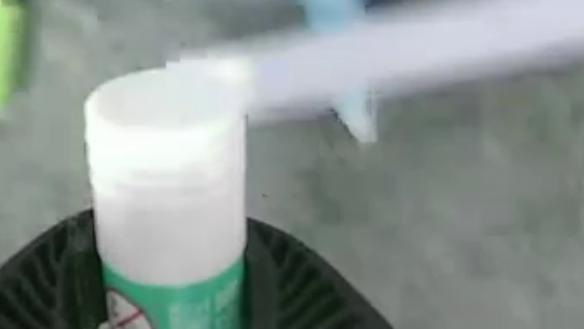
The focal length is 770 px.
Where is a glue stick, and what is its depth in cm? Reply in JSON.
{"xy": [163, 127], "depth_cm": 10.5}
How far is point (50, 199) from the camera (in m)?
0.174
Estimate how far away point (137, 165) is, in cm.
10.7
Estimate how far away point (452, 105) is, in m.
0.163
